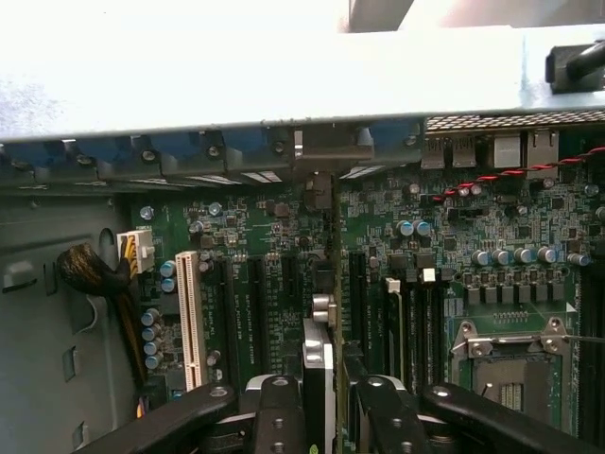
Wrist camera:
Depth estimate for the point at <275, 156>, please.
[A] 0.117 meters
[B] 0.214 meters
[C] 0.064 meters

A

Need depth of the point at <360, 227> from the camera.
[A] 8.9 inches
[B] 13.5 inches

A

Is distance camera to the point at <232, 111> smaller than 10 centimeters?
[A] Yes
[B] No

A

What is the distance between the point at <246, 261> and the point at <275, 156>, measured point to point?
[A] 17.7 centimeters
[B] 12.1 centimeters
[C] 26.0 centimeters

B

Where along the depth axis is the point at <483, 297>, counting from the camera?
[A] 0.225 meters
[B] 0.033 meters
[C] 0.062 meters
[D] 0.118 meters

A

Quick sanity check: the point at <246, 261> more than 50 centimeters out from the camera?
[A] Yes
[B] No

B

